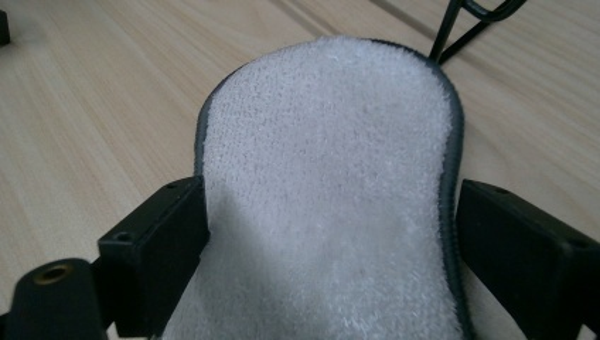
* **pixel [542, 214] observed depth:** 66 mm
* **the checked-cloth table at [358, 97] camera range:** not visible
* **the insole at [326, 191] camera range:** 93 mm
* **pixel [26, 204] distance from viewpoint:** 128 mm
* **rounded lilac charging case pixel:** no rounded lilac charging case visible
